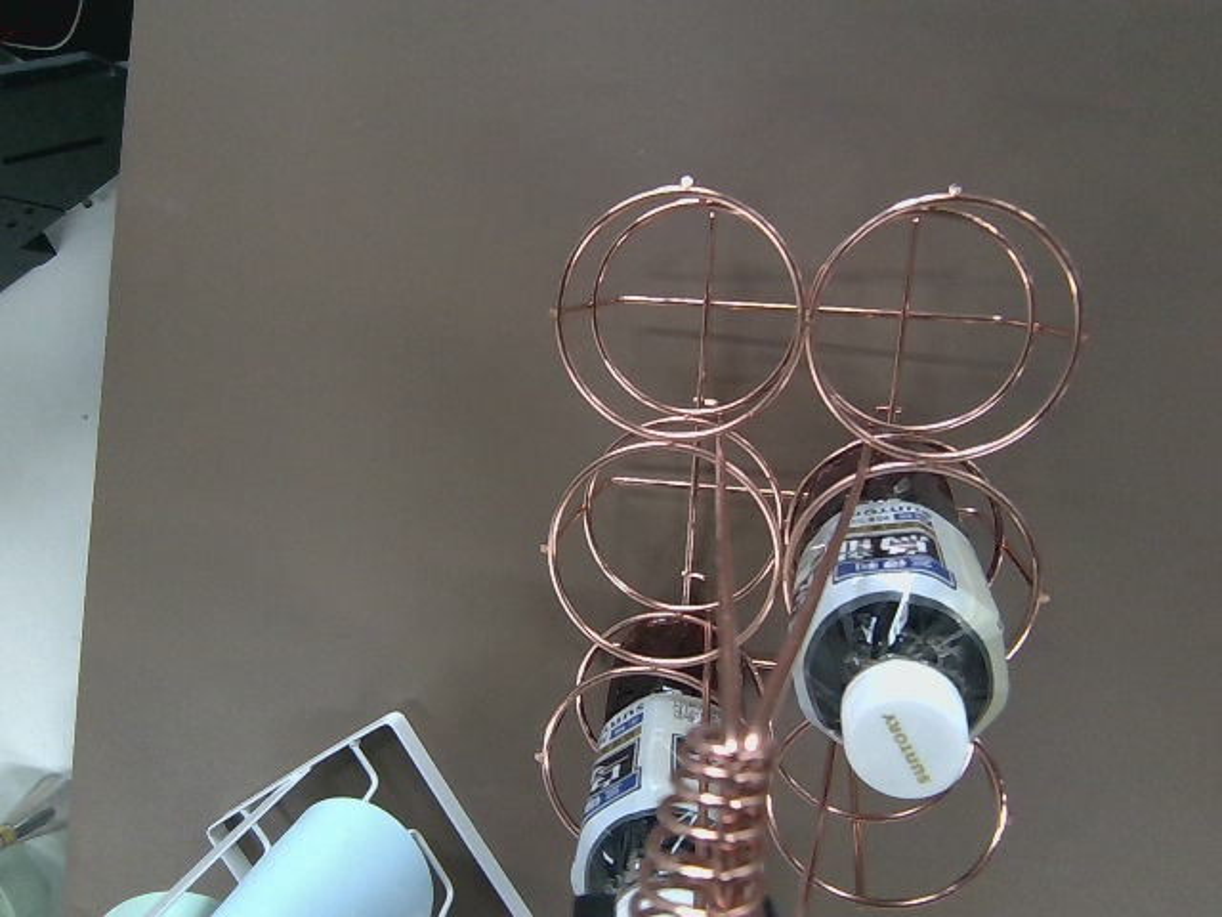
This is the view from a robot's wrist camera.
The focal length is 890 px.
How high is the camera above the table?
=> 431 mm
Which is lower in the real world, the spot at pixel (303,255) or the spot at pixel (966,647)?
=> the spot at pixel (303,255)
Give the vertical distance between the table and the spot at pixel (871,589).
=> 155 mm
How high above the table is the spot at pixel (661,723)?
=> 120 mm
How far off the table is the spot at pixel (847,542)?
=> 126 mm
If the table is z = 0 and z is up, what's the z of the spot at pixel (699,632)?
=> 47 mm
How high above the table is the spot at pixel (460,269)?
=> 0 mm
